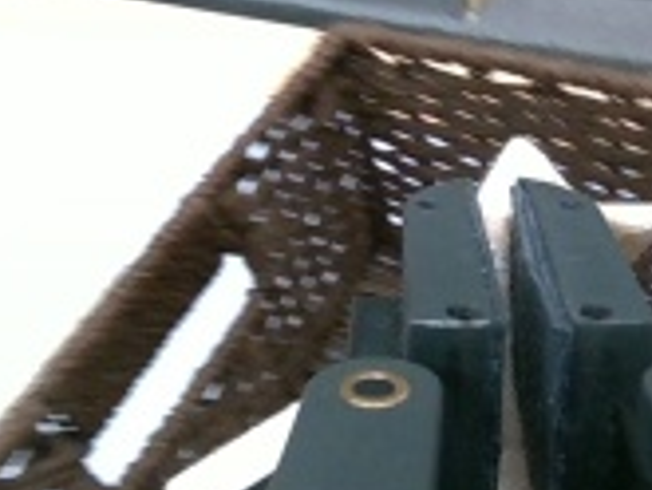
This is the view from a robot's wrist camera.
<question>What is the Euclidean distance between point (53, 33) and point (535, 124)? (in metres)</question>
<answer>About 0.44 metres apart.</answer>
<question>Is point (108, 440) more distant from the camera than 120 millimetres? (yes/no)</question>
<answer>yes</answer>
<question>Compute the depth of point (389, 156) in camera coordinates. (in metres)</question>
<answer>Looks like 0.35 metres.</answer>
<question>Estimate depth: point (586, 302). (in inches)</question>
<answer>It's 3 inches away.</answer>
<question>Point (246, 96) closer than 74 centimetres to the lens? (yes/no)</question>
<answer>yes</answer>
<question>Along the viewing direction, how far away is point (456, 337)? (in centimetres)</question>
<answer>Roughly 8 centimetres.</answer>
